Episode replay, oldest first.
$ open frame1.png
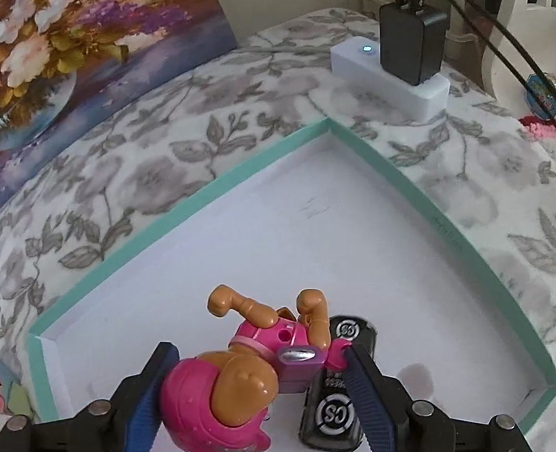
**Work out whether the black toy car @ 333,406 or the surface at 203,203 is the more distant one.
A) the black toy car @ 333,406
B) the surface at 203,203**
B) the surface at 203,203

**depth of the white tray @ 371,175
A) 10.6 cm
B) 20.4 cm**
B) 20.4 cm

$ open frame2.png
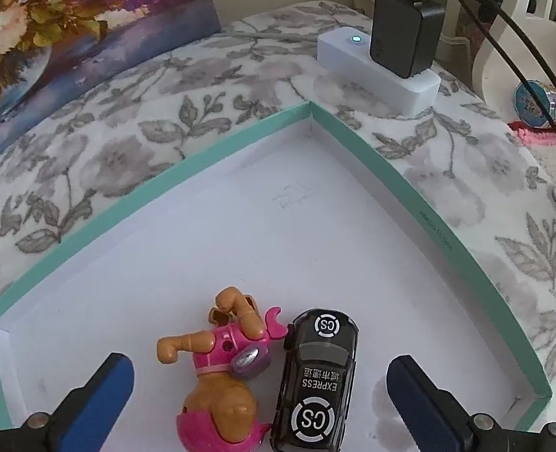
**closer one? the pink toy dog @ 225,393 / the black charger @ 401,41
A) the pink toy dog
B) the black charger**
A) the pink toy dog

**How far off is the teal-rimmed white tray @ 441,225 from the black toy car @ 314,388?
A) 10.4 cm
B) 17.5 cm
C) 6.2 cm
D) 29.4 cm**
A) 10.4 cm

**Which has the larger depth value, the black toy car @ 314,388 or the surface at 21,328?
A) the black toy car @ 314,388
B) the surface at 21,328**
B) the surface at 21,328

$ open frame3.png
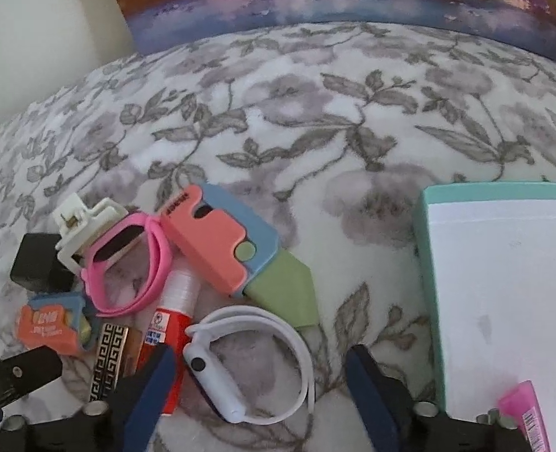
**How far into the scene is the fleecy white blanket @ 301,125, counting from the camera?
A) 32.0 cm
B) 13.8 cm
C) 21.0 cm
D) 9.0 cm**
C) 21.0 cm

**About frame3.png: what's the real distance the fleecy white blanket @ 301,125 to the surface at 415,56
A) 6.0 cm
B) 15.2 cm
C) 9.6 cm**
B) 15.2 cm

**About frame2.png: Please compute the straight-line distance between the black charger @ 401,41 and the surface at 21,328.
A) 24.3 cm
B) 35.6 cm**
B) 35.6 cm

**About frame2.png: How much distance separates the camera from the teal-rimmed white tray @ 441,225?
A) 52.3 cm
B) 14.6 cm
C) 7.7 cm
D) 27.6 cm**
B) 14.6 cm

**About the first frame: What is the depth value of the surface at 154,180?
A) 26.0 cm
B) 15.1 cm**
A) 26.0 cm

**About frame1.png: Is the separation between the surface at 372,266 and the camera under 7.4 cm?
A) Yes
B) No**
B) No

